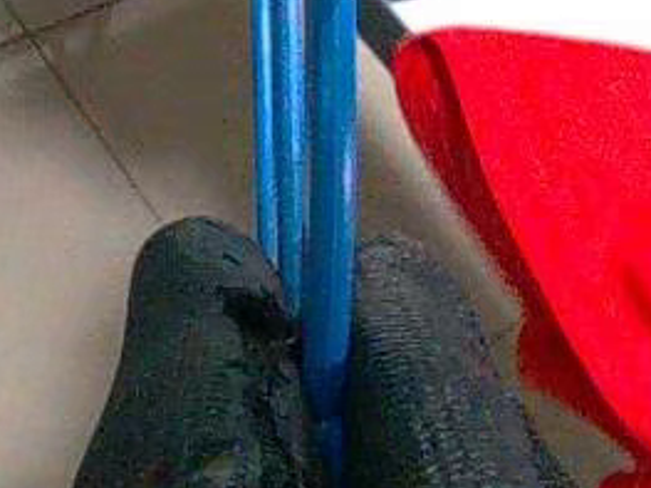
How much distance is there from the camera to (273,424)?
6.4 cm

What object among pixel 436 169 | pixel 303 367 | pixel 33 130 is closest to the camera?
pixel 303 367

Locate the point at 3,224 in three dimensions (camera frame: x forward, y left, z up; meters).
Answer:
(0.881, 0.292, 0.017)

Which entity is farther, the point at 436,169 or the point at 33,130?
the point at 33,130

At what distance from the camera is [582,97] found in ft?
0.86

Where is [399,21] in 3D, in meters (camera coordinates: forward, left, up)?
(0.266, -0.019, 0.059)

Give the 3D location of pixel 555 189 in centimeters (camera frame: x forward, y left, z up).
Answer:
(25.1, -5.5, 1.3)

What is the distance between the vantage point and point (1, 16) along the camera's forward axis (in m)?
0.98

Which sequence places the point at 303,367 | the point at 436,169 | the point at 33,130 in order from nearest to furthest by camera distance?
the point at 303,367, the point at 436,169, the point at 33,130

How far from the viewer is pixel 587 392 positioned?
0.25 meters

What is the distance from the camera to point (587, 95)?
0.26 m

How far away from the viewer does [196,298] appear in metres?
0.07

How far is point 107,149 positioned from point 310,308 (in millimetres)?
905

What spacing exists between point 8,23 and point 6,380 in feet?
1.23

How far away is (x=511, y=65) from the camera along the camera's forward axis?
0.26 meters

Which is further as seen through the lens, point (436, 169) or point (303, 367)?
point (436, 169)

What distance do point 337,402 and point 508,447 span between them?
0.043 ft

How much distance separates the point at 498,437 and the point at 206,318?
0.02 metres

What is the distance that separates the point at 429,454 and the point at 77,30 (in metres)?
1.00

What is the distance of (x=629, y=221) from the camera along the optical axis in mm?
251

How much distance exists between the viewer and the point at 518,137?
0.25 metres

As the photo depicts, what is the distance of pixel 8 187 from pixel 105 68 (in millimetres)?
171
